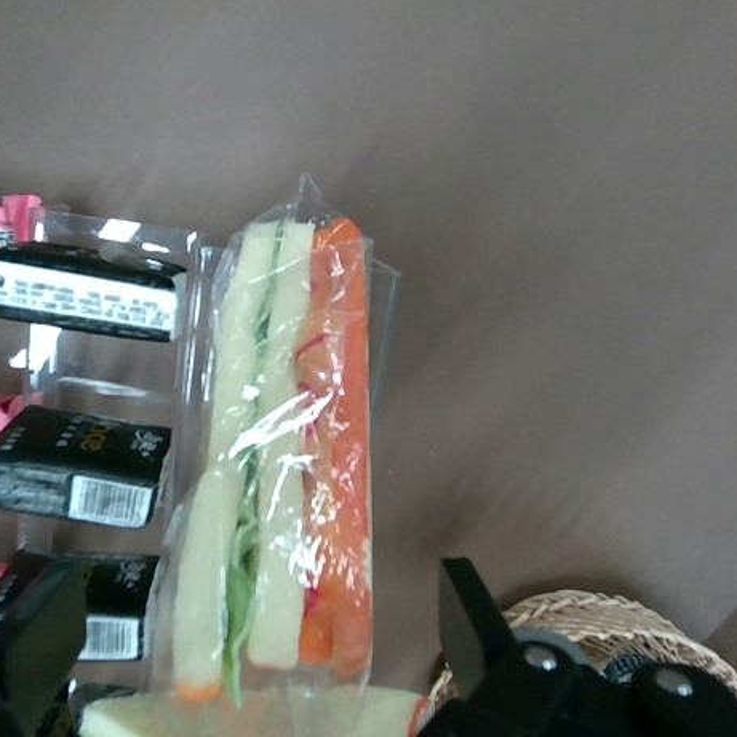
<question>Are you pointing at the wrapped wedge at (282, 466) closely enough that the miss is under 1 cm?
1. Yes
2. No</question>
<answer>2</answer>
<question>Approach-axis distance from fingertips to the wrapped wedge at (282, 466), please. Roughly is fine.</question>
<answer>2 cm.</answer>
